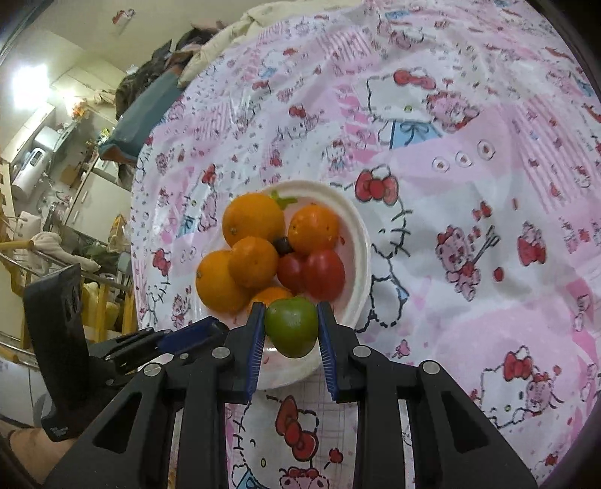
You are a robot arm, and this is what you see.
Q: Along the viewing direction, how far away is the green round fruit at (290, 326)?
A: 10.8cm
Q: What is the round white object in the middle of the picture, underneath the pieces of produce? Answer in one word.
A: Plate
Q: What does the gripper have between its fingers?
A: It is holding a round green fruit or vegetable, possibly a green tomato.
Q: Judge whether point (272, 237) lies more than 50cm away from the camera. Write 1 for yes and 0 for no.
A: 0
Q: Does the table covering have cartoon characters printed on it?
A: Yes, the covering is printed with cartoon characters wearing red bows.
